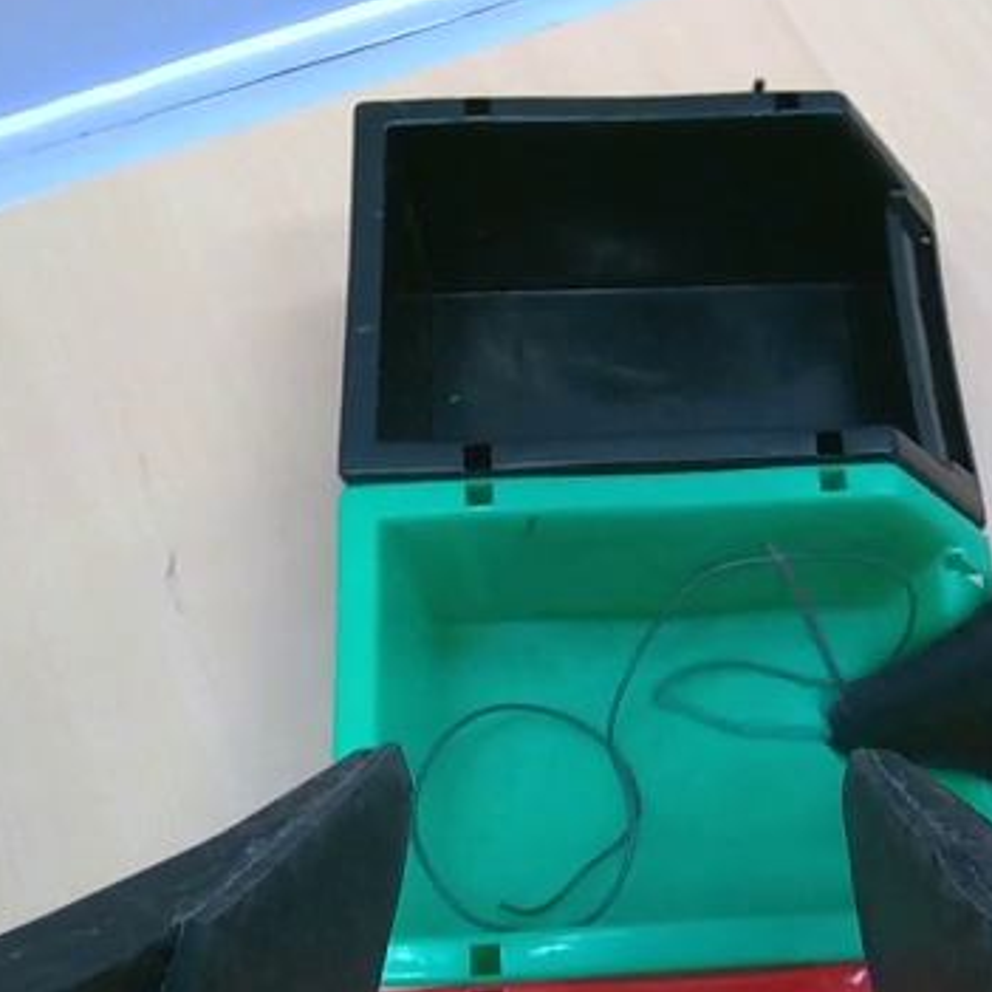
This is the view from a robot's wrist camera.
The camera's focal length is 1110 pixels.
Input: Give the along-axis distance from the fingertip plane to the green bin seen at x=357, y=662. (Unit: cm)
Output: 8.0 centimeters
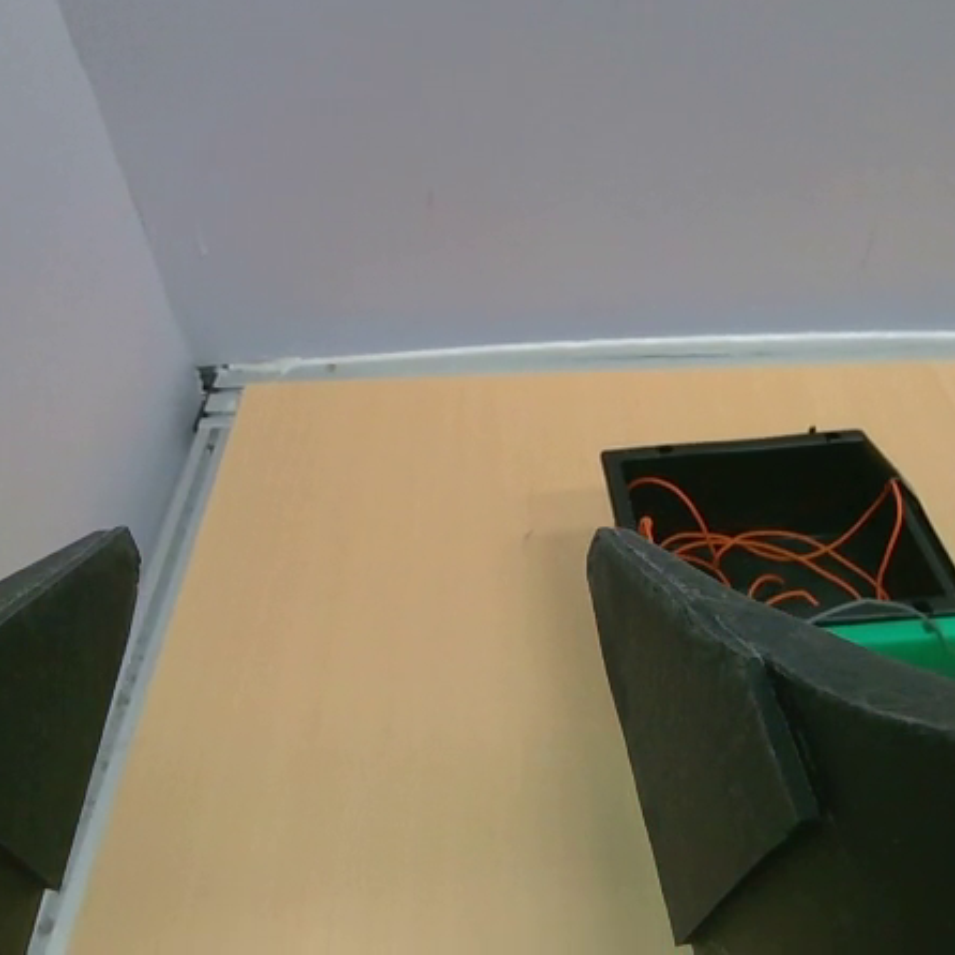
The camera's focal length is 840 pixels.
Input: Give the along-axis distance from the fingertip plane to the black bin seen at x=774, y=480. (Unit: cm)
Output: 19.9 centimeters
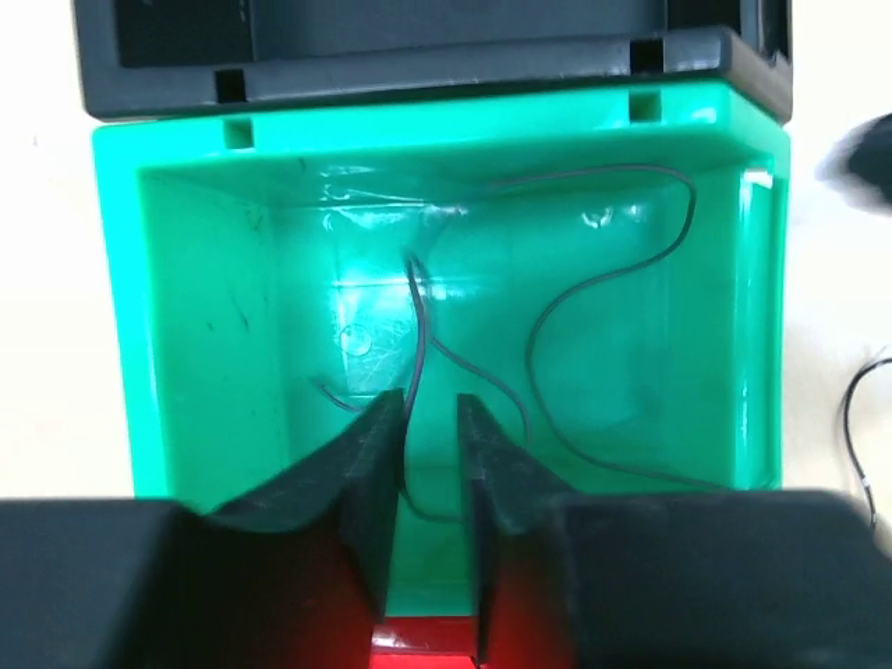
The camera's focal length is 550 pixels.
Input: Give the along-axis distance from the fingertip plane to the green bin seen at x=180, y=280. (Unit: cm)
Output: 1.9 centimeters
